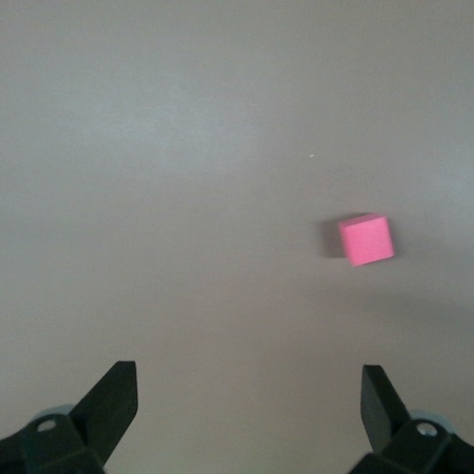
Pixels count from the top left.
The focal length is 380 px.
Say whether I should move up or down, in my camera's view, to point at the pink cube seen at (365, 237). Up, toward the pink cube seen at (365, 237).
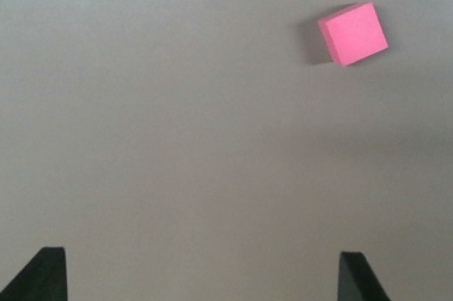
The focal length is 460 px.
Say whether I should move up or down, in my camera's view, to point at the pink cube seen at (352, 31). Up, toward the pink cube seen at (352, 31).
